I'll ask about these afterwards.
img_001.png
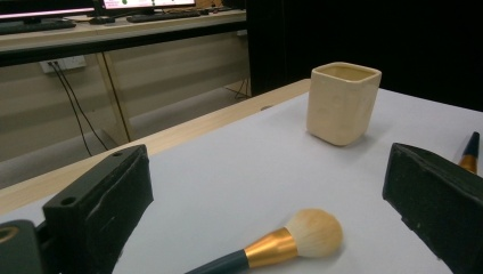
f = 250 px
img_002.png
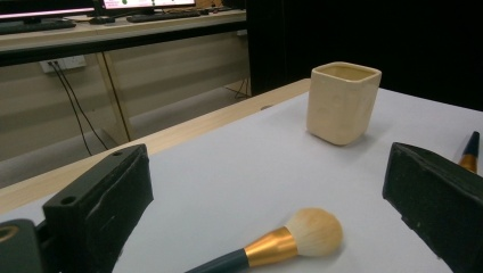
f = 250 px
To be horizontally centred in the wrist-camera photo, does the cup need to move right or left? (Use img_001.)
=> Left.
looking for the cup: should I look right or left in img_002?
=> Right.
